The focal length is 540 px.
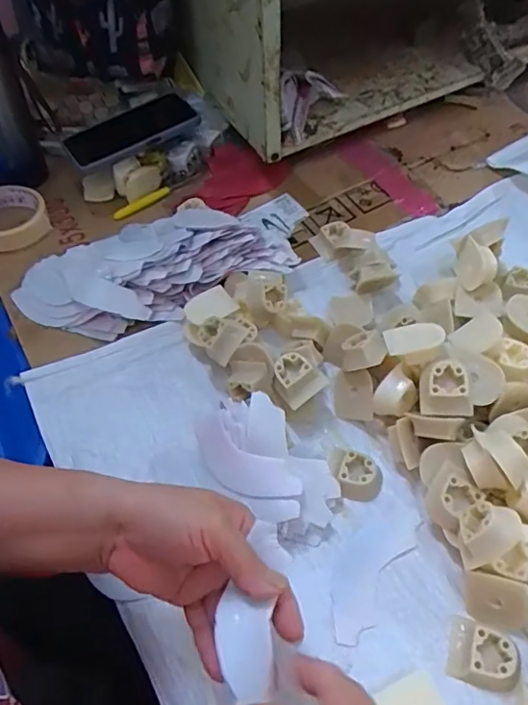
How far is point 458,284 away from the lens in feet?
1.780

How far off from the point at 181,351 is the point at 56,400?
5.10 inches

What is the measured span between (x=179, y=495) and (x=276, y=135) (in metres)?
0.462

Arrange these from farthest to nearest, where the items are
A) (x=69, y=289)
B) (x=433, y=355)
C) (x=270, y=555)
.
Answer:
(x=69, y=289) > (x=433, y=355) > (x=270, y=555)

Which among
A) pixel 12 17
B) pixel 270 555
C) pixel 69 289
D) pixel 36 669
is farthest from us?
pixel 12 17

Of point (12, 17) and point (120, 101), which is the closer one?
point (12, 17)

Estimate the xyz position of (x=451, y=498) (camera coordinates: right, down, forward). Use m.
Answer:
(0.145, 0.114, 0.421)

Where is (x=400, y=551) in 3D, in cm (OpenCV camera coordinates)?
(11.0, 16.1, 43.8)

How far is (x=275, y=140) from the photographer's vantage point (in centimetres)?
64.4

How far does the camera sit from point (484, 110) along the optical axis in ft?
2.525

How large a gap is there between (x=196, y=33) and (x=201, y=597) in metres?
0.635

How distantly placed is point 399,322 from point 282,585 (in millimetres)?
274

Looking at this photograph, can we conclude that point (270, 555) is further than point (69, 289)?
No

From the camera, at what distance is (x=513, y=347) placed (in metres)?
0.487

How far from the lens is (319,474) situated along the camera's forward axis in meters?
0.450

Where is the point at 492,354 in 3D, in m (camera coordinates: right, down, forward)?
(0.199, 0.002, 0.476)

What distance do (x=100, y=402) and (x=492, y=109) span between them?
667 millimetres

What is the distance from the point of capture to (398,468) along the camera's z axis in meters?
0.481

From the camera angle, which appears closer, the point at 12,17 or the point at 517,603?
the point at 517,603

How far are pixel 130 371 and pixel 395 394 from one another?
25.5 cm

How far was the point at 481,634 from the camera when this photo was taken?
0.387 metres

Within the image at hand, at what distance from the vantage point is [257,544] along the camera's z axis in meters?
0.336

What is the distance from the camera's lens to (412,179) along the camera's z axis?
2.311 ft
